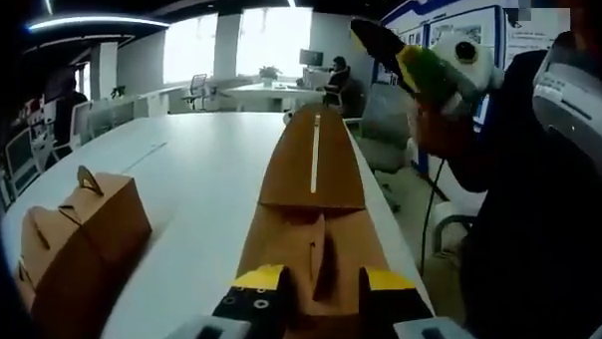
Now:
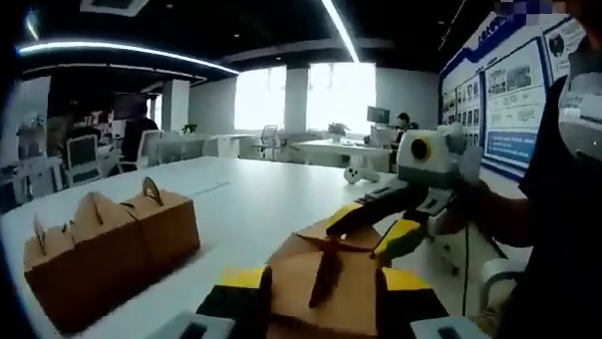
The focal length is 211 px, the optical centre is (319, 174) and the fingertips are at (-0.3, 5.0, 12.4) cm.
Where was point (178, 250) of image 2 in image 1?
[131, 242]
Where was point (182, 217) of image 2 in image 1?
[126, 202]
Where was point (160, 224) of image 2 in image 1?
[105, 219]
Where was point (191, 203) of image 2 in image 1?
[132, 182]
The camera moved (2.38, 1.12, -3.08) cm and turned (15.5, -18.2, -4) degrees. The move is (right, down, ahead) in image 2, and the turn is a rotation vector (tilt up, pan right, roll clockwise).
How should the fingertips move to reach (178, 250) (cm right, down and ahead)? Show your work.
Same point in image 1: (131, 242)
Lens distortion: too large to triangulate
Estimated depth ≈ 24.2 cm
Right of the camera ≈ -20.4 cm
Down from the camera ≈ 11.1 cm
From the fingertips = (right, down, depth) - fingertips = (-20.4, 11.1, 24.2) - (-0.3, 5.0, 12.4) = (-20.1, 6.1, 11.8) cm
Between the fingers? no
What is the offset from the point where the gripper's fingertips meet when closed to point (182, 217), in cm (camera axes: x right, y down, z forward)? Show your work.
Same point in image 1: (126, 202)
Lens distortion: too large to triangulate
Estimated depth ≈ 25.1 cm
Right of the camera ≈ -19.5 cm
Down from the camera ≈ 6.2 cm
From the fingertips = (right, down, depth) - fingertips = (-19.5, 6.2, 25.1) - (-0.3, 5.0, 12.4) = (-19.2, 1.2, 12.7) cm
Between the fingers? no
